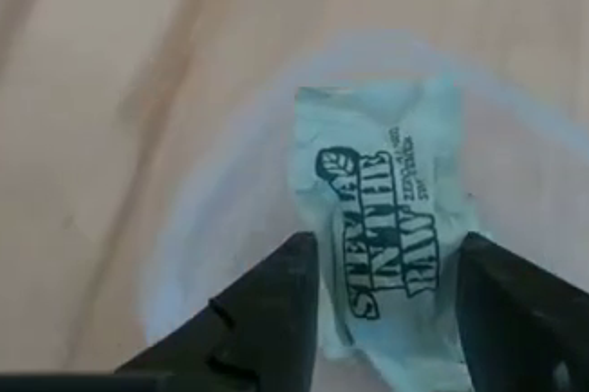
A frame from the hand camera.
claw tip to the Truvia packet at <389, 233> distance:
0.6 cm
